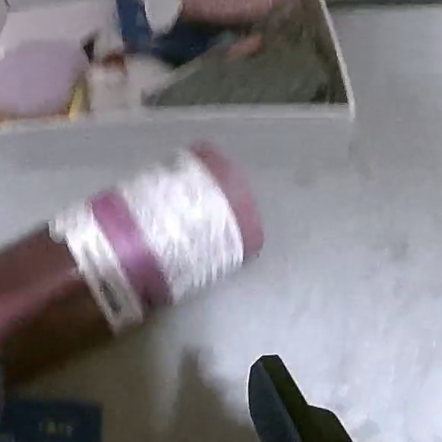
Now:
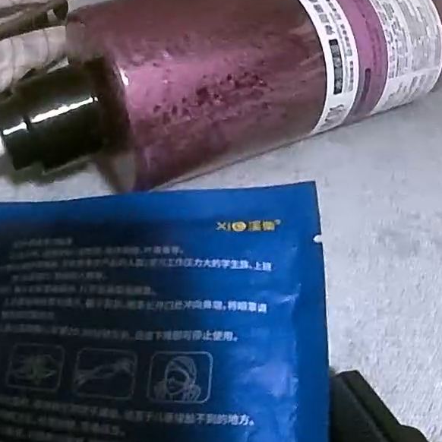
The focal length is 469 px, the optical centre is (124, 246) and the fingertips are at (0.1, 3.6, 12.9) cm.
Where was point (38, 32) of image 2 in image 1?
out of view
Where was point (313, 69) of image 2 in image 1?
[89, 307]
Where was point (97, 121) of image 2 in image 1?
out of view
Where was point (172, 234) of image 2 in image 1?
[7, 426]
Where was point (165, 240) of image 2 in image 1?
[3, 430]
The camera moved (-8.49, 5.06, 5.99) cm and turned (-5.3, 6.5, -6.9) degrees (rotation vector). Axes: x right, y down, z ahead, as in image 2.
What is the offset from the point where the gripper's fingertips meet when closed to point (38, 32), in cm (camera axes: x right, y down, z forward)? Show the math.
In image 1: out of view, so can't triangulate
Depth by eye ≈ 15.8 cm
Right of the camera ≈ -3.2 cm
Down from the camera ≈ -7.9 cm
Offset = (right, down, depth) - fingertips = (-3.2, -7.9, 15.8) - (0.1, 3.6, 12.9) = (-3.3, -11.5, 2.9) cm
Between the fingers? no
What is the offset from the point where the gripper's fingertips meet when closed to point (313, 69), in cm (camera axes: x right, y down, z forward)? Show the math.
In image 1: (89, 307)
Lens distortion: large, but it mostly cancels out here
With the camera's turn undone = (89, 307) rotated by (5.3, -6.5, 6.9) degrees = (31, 256)
Disparity in x = 31 - 313 = -282 px
Pixels from centre = 31 - 124 = -93 px
Depth = (focal length × move right - pixels from centre × move ahead) / disparity = (469 × (-8.49) - (-93) × 5.99) / (-282) = (-3981.81 - (-557.07)) / (-282) = -3424.74 / (-282) = 12.1 cm
Right of the camera ≈ 5.5 cm
Down from the camera ≈ -5.1 cm
Offset = (right, down, depth) - fingertips = (5.5, -5.1, 12.1) - (0.1, 3.6, 12.9) = (5.4, -8.7, -0.8) cm
Between the fingers? no
